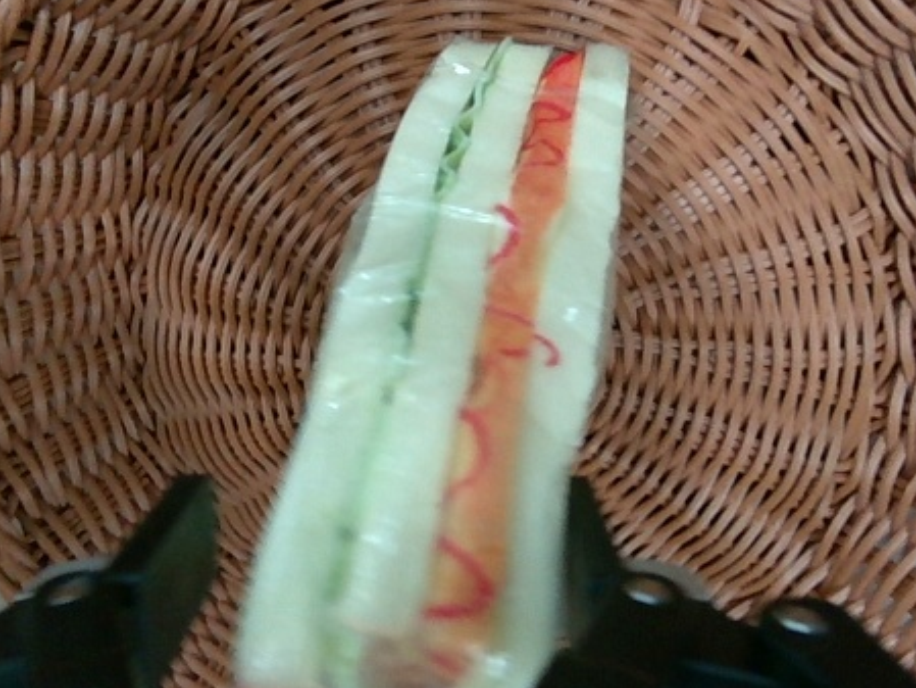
Operator: how much sideways and how much vertical for the gripper to target the sandwich near <472, 366>
Answer in a sentence.
Robot: Lining up the fingers on the sandwich near <472, 366> means moving them 1.7 centimetres to the right and 3.6 centimetres up.
Operator: Please report the distance between the lens and the sandwich near <472, 366>. Answer in a sentence.
Robot: Along the camera's viewing axis, the sandwich near <472, 366> is 14.0 centimetres out.
